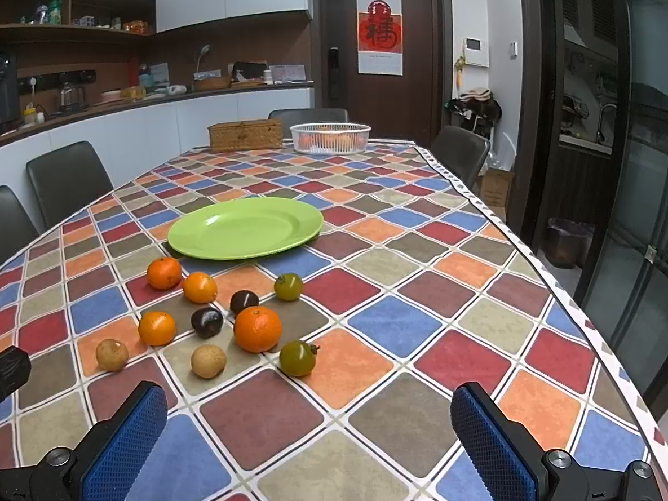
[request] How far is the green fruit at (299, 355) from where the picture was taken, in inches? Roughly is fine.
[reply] About 10 inches
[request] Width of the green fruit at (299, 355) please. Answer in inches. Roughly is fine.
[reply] About 1 inch
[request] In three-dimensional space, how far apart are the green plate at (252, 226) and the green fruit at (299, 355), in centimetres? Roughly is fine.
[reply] About 30 centimetres
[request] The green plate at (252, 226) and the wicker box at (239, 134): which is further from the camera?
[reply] The wicker box
